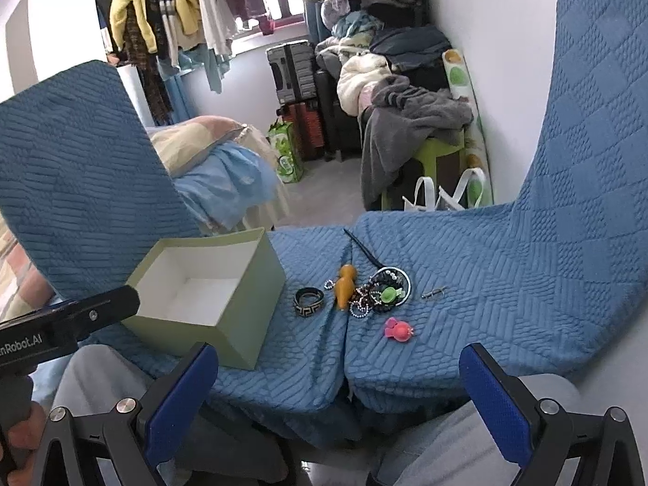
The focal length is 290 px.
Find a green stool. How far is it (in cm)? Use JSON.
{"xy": [432, 155], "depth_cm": 81.3}
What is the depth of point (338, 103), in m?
1.496
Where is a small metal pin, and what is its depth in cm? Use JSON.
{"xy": [434, 293], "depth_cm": 41.2}
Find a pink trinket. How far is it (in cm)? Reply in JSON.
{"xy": [398, 329], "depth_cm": 35.4}
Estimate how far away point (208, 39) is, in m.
0.989
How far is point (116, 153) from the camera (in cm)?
38.6
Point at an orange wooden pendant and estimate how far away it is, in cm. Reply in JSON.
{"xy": [345, 289], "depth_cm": 41.0}
